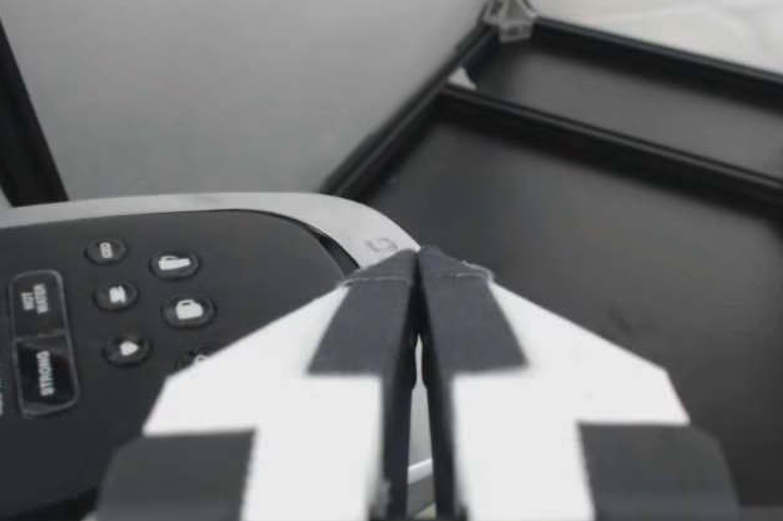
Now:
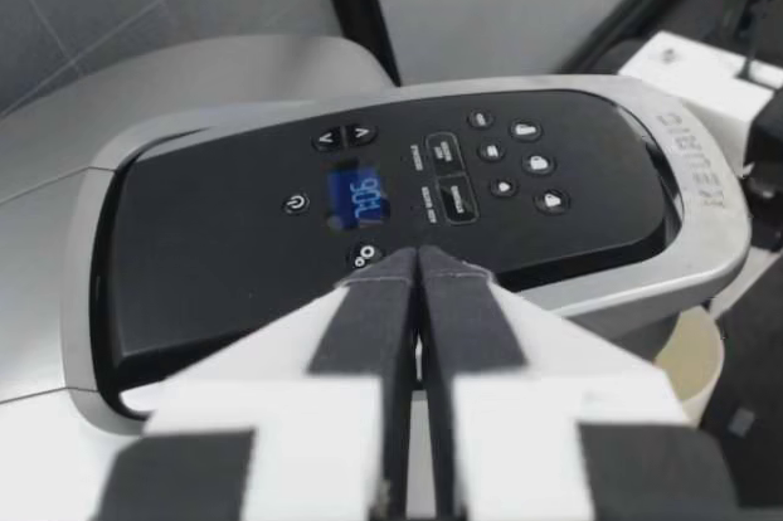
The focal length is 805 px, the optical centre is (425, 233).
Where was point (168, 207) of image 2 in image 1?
out of view
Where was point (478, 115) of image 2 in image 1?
[104, 244]
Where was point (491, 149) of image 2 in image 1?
[116, 292]
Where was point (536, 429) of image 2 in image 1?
on the gripper
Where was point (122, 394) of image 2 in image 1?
out of view
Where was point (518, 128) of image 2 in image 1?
[162, 262]
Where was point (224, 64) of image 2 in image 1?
out of view
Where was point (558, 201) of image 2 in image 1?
hidden
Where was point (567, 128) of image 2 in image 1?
[236, 260]
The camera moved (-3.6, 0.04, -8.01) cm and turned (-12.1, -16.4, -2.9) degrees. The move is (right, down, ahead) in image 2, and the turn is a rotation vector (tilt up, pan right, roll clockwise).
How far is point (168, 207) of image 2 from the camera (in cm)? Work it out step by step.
Match in image 1: out of view, so can't triangulate
Depth ≈ 26.2 cm
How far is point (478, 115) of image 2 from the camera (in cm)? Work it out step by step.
Match in image 1: (104, 244)
Lens distortion: small
Without the rotation = (104, 244) rotated by (12.1, 16.4, 2.9) degrees = (351, 66)
Parallax in x = 351 - 478 = -127 px
Pixels from centre = 351 - 425 = -74 px
Depth = (focal length · move right - pixels from centre · move ahead) / parallax = (805 · (-3.6) - (-74) · (-8.01)) / (-127) = (-2898 - 592.74) / (-127) = -3490.74 / (-127) = 27.5 cm
